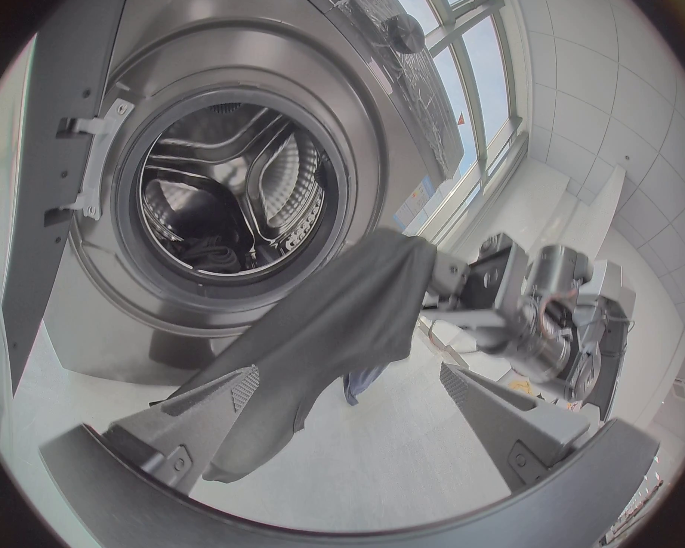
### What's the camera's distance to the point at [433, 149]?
The depth is 28.6 cm.

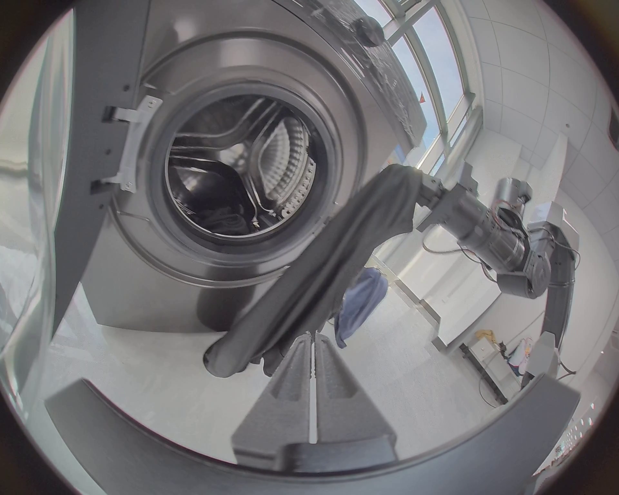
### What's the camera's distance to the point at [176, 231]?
The depth is 22.9 cm.

